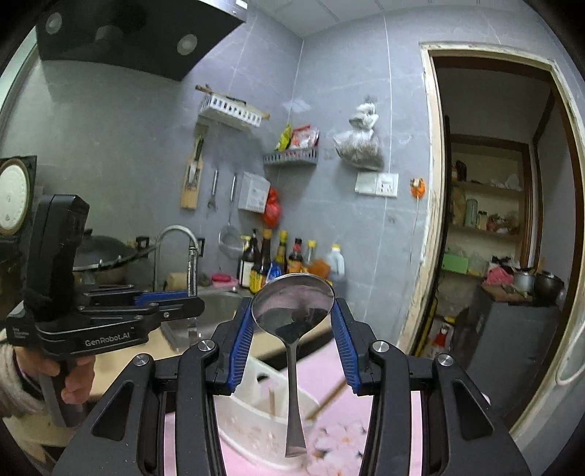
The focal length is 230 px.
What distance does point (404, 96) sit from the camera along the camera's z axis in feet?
2.22

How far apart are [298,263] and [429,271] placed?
1.744 feet

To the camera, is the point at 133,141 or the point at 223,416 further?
the point at 133,141

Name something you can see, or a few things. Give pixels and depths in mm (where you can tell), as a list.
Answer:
- large metal spoon (293,311): 107 mm
- white utensil holder (249,421): 189 mm
- chopstick (329,399)
- pink cloth (329,370): 445 mm

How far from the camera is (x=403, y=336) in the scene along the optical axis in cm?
69.9

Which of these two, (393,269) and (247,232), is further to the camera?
(247,232)

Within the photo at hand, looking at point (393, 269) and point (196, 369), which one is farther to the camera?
point (393, 269)

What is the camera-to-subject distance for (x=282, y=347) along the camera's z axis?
53.7 centimetres

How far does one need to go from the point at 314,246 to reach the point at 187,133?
70.3 cm

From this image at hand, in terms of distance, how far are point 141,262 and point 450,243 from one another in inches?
85.33

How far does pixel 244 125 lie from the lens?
84.2 centimetres

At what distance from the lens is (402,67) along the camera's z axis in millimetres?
659

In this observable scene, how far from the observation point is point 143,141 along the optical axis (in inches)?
24.90

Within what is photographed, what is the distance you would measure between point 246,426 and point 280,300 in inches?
8.10

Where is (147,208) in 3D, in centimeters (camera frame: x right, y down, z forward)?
(-52.5, -13.2, 70.3)

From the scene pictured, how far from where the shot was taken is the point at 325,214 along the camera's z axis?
3.066 ft

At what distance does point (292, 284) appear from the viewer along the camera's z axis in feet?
0.34

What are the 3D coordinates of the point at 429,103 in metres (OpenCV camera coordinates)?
(0.533, -0.540, 0.614)
